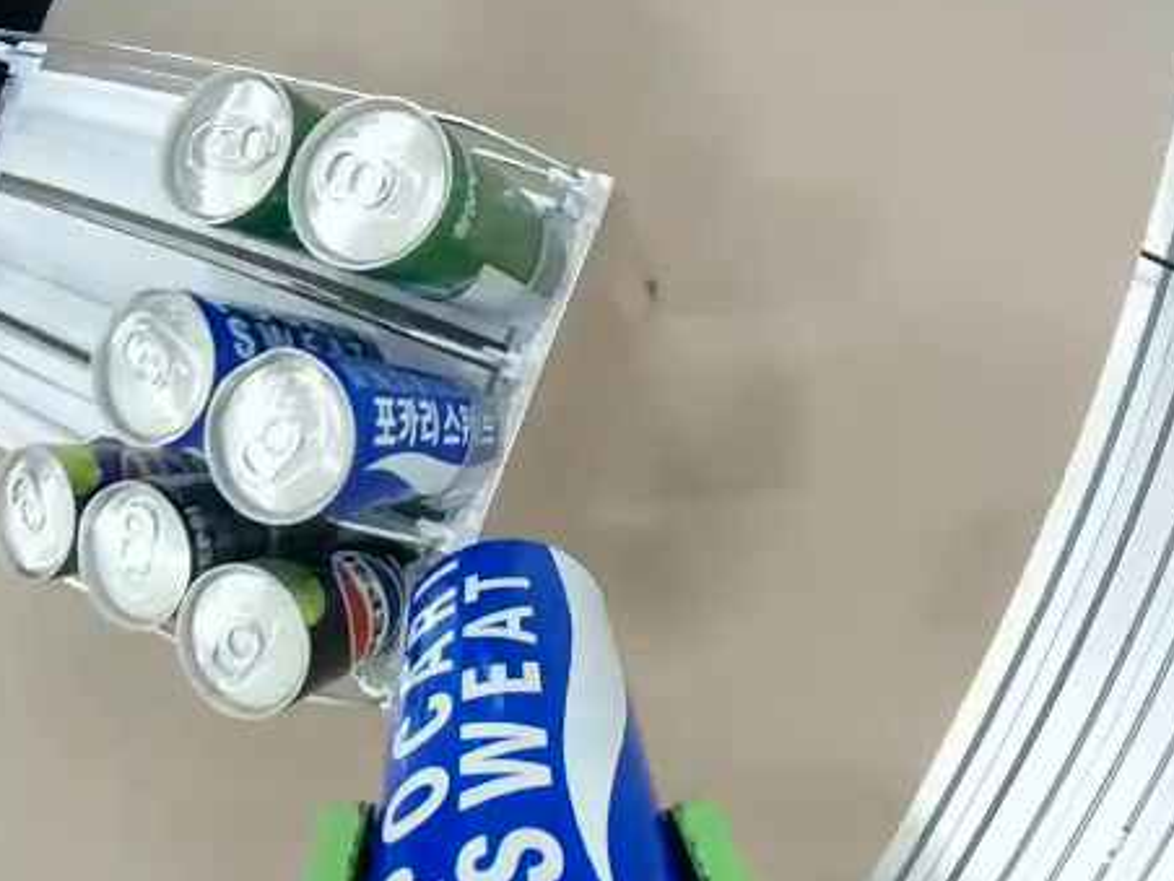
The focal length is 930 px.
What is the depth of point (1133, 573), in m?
0.45
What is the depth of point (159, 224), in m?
0.43
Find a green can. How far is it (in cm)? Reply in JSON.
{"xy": [396, 201], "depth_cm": 25.2}
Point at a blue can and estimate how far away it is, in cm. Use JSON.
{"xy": [312, 432], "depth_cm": 26.7}
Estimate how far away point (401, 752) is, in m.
0.15
